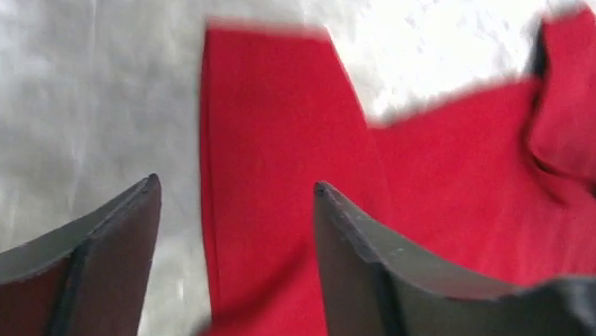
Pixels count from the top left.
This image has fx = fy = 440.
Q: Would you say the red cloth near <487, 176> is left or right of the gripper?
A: right
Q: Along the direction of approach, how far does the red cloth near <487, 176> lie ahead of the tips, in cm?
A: 11.1 cm
